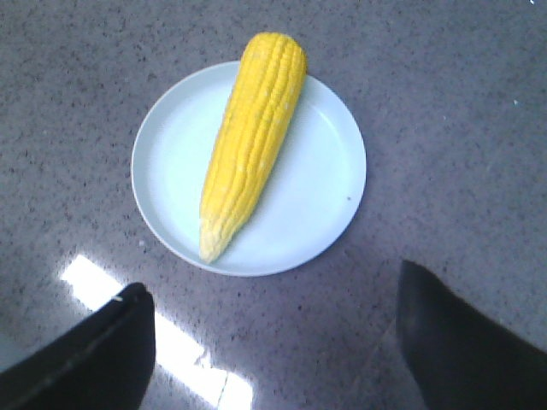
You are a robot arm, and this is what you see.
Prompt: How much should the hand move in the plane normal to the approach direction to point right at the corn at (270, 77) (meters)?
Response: left 0.005 meters, up 0.043 meters

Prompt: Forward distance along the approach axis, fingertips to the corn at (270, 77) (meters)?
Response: 0.221 meters

